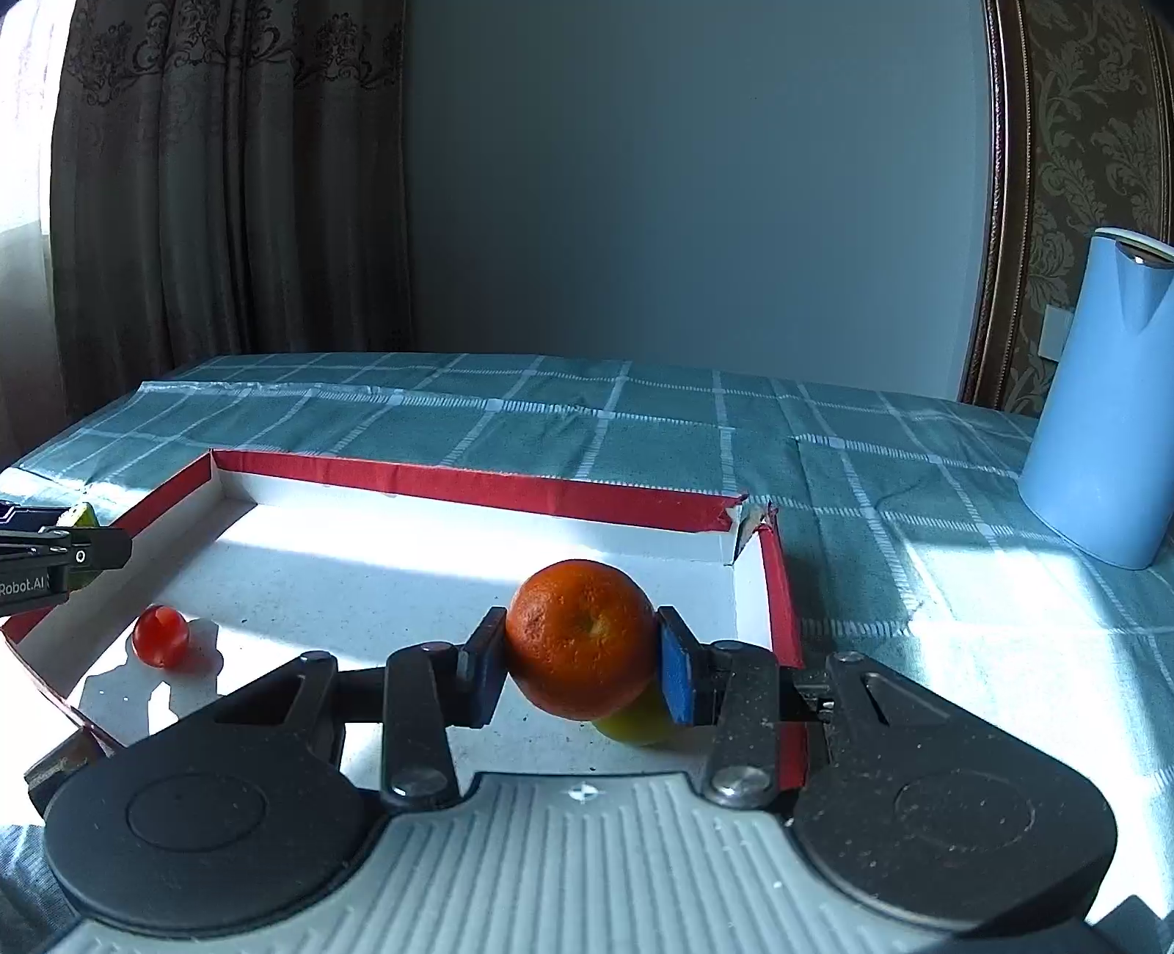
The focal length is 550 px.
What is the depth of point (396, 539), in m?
0.27
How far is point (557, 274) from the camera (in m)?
1.11
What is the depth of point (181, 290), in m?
0.71
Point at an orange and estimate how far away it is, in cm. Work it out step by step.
Position in the image: (580, 627)
Opposite edges: (581, 560), (581, 720)
Span in pixels = 720 - 560 = 160 px
Actual span ≈ 3.8 cm
Depth = focal length × actual span / span in pixels = 550 × 3.8 / 160 = 13.1 cm
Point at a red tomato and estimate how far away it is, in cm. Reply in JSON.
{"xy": [161, 630], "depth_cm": 17.3}
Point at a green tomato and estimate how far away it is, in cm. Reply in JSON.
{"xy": [642, 723], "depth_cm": 16.2}
